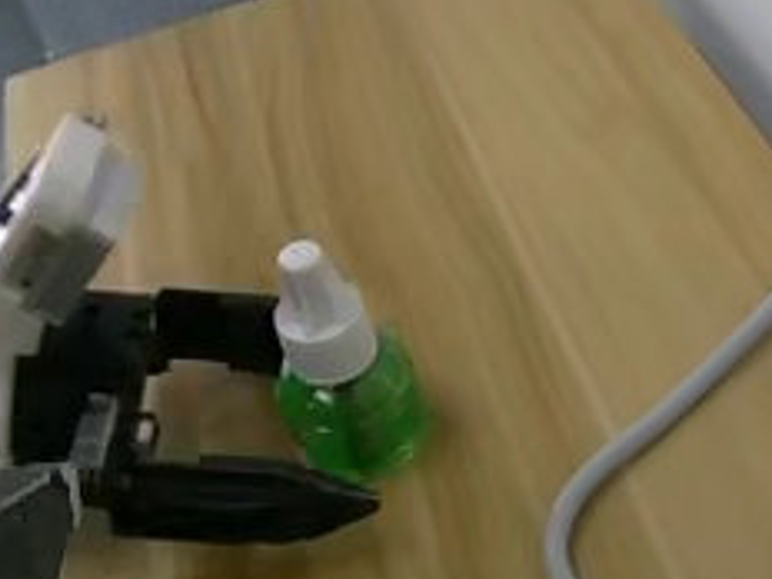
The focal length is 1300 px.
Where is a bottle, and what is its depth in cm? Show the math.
Location: (351, 387)
Edges: (280, 277), (395, 469)
Apparent size = √((395 − 280)² + (469 − 277)²) = 224 px
Actual size ≈ 7.1 cm
Distance = focal length × actual size ÷ apparent size = 1300 × 7.1 ÷ 224 = 41.2 cm
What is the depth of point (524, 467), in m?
0.396
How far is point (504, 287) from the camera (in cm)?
45.3
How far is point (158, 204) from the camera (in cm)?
53.6
